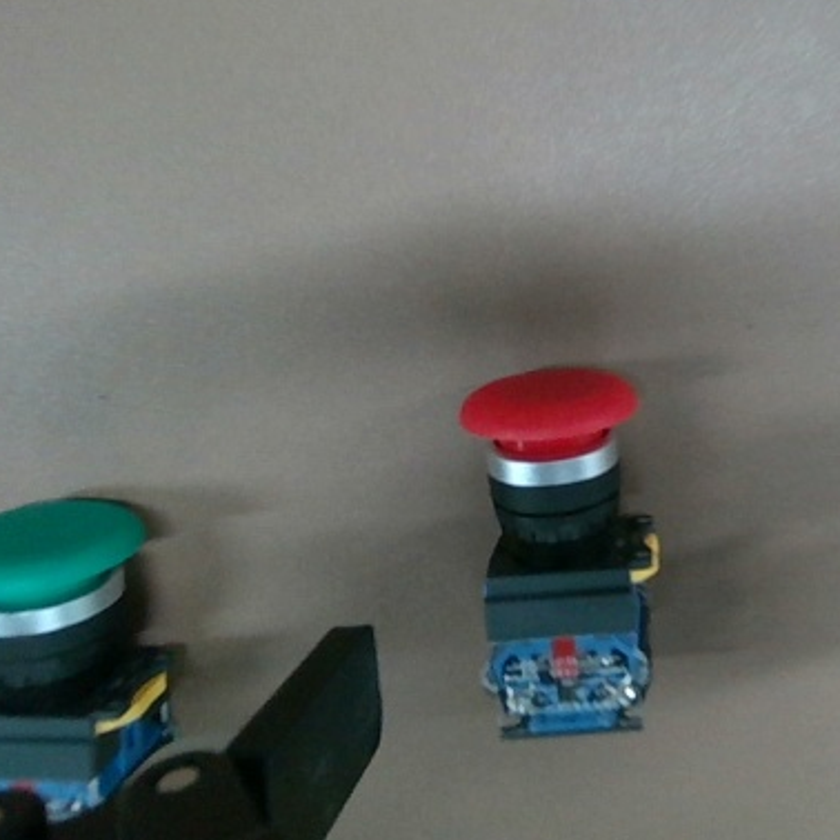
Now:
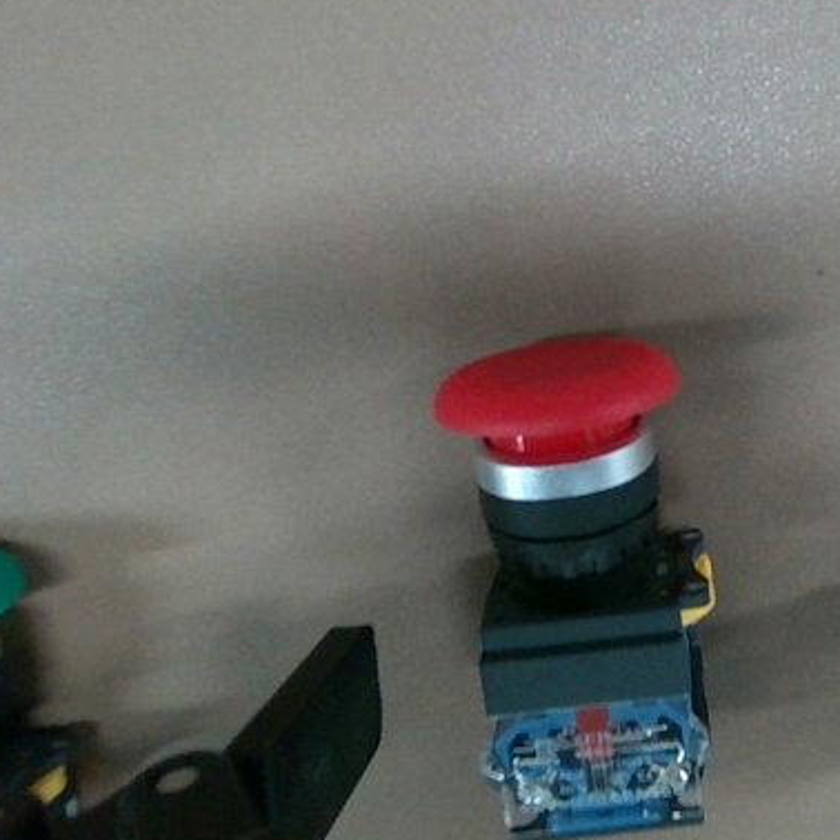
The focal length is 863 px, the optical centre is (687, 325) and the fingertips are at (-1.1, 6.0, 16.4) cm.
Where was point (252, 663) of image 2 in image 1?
[307, 604]
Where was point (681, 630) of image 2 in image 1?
[630, 585]
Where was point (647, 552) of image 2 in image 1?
[610, 529]
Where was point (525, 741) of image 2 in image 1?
[514, 662]
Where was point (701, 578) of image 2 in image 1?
[647, 550]
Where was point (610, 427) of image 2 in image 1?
[585, 436]
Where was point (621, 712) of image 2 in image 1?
[584, 643]
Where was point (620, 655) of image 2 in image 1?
[586, 602]
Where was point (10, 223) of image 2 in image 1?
[114, 253]
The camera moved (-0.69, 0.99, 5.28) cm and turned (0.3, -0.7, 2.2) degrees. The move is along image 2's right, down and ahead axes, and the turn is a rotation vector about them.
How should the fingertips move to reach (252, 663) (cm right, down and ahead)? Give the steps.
In image 1: (307, 604)
Lens distortion: small
Corrected for the turn = (307, 604) rotated by (-0.3, 0.7, -2.2) degrees = (330, 622)
Disparity in x = 330 - 252 = 78 px
Pixels from centre = 330 - 687 = -357 px
Depth = (focal length * move right - pixels from centre * move ahead) / disparity = (863 * (-0.69) - (-357) * 5.28) / 78 = (-595.47 - (-1884.96)) / 78 = 1289.49 / 78 = 16.5 cm
Right of the camera ≈ -8.5 cm
Down from the camera ≈ 6.5 cm
Offset = (right, down, depth) - fingertips = (-8.5, 6.5, 16.5) - (-1.1, 6.0, 16.4) = (-7.4, 0.5, 0.1) cm
Between the fingers? no
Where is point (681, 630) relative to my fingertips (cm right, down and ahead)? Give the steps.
In image 1: (630, 585)
Lens distortion: small
Corrected for the turn = (630, 585) rotated by (-0.3, 0.7, -2.2) degrees = (651, 592)
Disparity in y = 592 - 630 = -38 px
Pixels from centre = 592 - 325 = 267 px
Depth = (focal length * move down - pixels from centre * move ahead) / disparity = (863 * 0.99 - 267 * 5.28) / (-38) = (854.37 - 1409.76) / (-38) = -555.39 / (-38) = 14.6 cm
Right of the camera = (x - centre x) * depth / focal length = (681 - 687) * 14.6 / 863 = -0.1 cm
Down from the camera = (y - centre y) * depth / focal length = (630 - 325) * 14.6 / 863 = 5.2 cm
Offset = (right, down, depth) - fingertips = (-0.1, 5.2, 14.6) - (-1.1, 6.0, 16.4) = (1.0, -0.8, -1.8) cm
Between the fingers? yes
